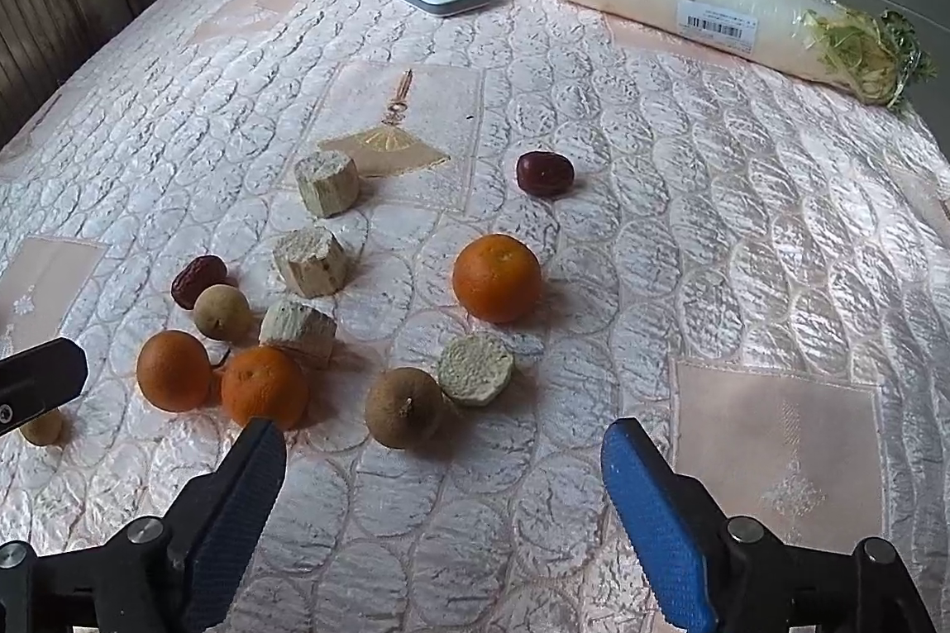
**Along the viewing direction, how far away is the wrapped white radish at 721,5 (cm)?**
27.5

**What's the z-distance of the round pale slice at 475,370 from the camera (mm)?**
177

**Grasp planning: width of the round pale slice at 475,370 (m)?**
0.028

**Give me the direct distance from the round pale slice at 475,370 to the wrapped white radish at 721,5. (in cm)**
31.3

